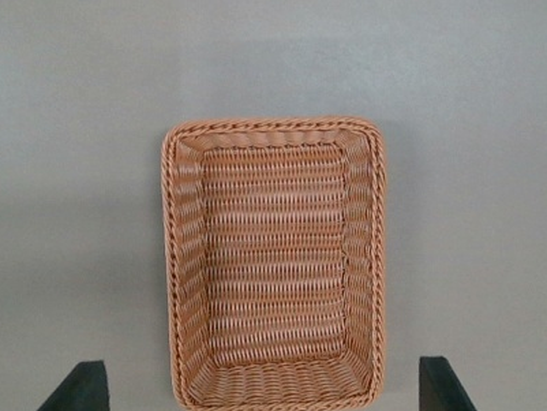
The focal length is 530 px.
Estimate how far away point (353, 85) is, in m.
0.625
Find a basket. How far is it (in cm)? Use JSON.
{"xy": [273, 201], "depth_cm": 63.7}
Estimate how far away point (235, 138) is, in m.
0.607
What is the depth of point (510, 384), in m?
0.680
